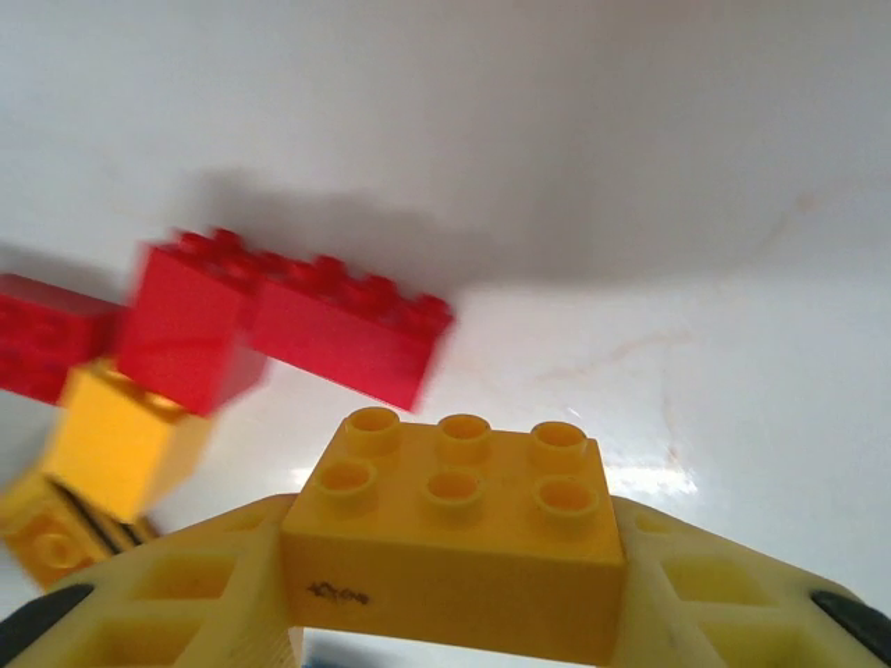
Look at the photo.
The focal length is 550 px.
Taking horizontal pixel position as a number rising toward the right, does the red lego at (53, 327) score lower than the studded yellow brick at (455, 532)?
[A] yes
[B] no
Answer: A
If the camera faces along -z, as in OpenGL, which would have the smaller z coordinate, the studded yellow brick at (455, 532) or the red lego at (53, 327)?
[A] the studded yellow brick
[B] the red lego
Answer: B
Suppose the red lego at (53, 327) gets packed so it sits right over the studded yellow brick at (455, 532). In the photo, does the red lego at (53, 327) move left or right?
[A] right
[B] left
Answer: A
